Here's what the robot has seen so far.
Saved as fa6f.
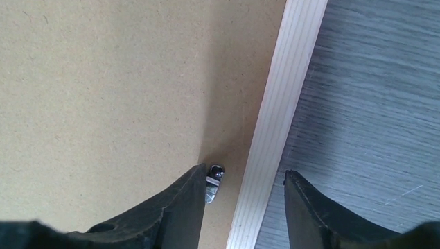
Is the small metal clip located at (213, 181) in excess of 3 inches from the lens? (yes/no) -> yes
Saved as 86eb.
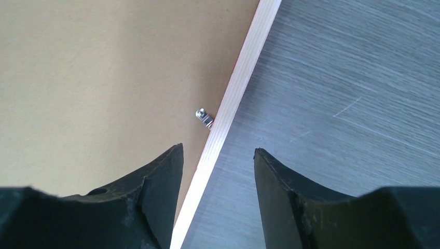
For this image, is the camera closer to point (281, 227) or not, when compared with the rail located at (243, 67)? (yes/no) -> yes
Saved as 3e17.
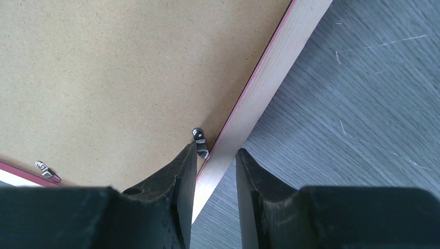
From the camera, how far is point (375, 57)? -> 4.9 inches
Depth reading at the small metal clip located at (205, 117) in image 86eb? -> 7.9 inches
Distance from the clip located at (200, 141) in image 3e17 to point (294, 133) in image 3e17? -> 2.5 inches
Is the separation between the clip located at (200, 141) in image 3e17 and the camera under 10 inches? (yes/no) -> yes
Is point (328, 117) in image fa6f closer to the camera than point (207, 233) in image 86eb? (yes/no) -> yes
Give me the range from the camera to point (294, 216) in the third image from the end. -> 4.2 inches
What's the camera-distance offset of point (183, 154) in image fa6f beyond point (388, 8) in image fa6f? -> 1.4 inches
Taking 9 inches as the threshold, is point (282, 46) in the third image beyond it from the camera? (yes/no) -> no
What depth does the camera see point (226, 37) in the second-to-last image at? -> 7.0 inches
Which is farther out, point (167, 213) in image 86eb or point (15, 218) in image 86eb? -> point (167, 213) in image 86eb
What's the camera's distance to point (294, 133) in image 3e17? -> 6.0 inches
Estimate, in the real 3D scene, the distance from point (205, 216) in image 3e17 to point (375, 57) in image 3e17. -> 7.0 inches
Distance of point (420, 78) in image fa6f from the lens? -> 4.9 inches
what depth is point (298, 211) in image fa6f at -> 4.0 inches
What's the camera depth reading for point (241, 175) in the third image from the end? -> 6.0 inches
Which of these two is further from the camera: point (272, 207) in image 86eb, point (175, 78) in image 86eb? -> point (175, 78) in image 86eb
